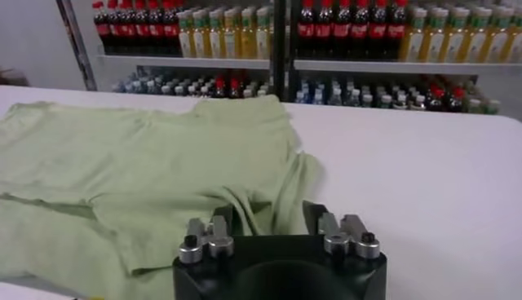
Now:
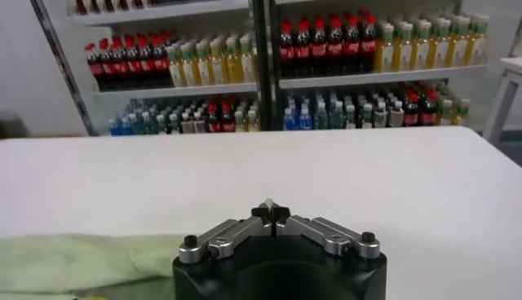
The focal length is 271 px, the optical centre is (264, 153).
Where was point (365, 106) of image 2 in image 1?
[384, 97]
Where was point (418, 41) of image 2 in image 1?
[452, 31]
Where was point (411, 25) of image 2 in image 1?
[446, 11]
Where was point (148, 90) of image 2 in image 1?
[154, 58]
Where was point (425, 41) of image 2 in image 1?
[459, 31]
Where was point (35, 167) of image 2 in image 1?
[10, 113]
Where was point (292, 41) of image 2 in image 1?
[313, 18]
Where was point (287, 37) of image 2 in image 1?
[308, 13]
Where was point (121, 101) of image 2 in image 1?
[127, 68]
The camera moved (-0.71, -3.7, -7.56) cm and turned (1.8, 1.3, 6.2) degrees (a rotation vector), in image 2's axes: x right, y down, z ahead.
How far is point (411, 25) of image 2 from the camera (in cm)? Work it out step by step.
Same point in image 1: (446, 11)
Lens distortion: small
Corrected for the turn = (446, 11) rotated by (-1.8, -1.3, -6.2) degrees = (419, 6)
Shift in y = 6 − 25 = -19 px
Pixels from centre = 6 − 153 = -147 px
Depth = (focal length × move down − pixels from centre × move ahead) / shift = (271 × (-3.7) − (-147) × (-7.56)) / (-19) = (-1002.7 − 1111.32) / (-19) = -2114.02 / (-19) = 111.3 cm
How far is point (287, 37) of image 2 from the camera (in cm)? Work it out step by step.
Same point in image 1: (308, 13)
Lens distortion: small
Corrected for the turn = (308, 13) rotated by (-1.8, -1.3, -6.2) degrees = (286, 20)
Shift in y = 20 − 37 = -17 px
Pixels from centre = 20 − 153 = -133 px
Depth = (focal length × move down − pixels from centre × move ahead) / shift = (271 × (-3.7) − (-133) × (-7.56)) / (-17) = (-1002.7 − 1005.48) / (-17) = -2008.18 / (-17) = 118.1 cm
